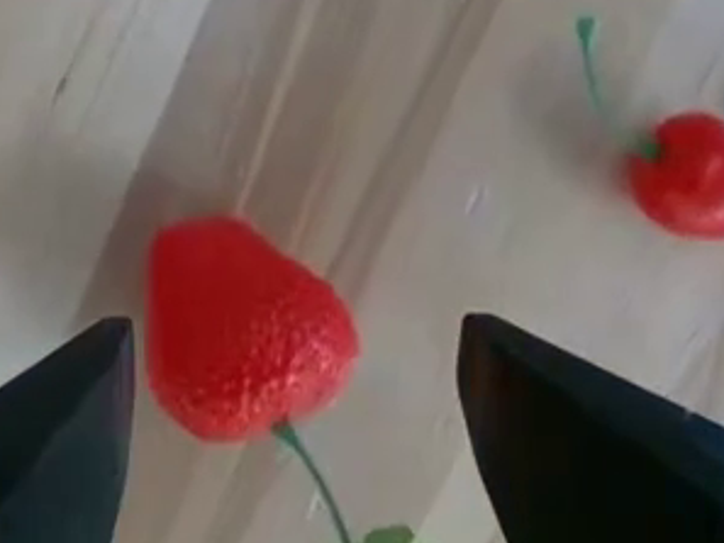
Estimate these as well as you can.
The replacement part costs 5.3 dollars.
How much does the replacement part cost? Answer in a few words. 5.3 dollars
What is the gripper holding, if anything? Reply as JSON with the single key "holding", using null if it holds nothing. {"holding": null}
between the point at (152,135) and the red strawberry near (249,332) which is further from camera point at (152,135)
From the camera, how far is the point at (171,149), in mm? 161
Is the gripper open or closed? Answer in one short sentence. The gripper is open.
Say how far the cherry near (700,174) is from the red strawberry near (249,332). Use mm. 95
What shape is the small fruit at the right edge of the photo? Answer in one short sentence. It is round.
